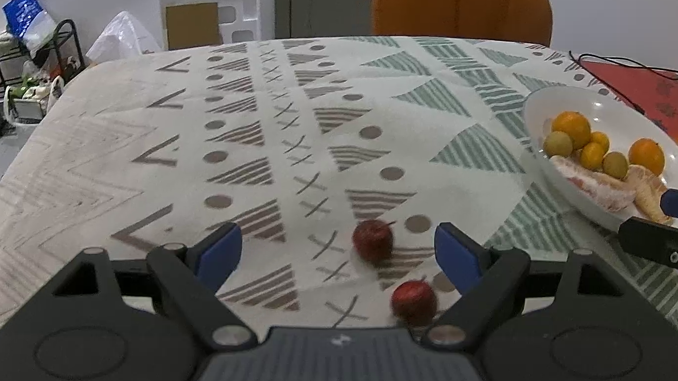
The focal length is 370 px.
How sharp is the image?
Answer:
Slightly soft and grainy
For a two-finger grasp, how wide is the red fruit seen at x=373, y=238, in centimeters? Round it.
Answer:
2 centimeters
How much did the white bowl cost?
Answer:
I can't tell the bowl's price from a photo.
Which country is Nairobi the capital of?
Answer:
Kenya
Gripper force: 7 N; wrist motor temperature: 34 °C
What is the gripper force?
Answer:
7 N
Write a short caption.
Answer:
A robot gripper reaches toward two small red fruits on a patterned tablecloth, with a bowl of fruit nearby.
how far apart the tabletop seen at x=122, y=132 and the red fruit seen at x=373, y=238
Report lengths in centimeters. Round it.
Answer:
24 centimeters
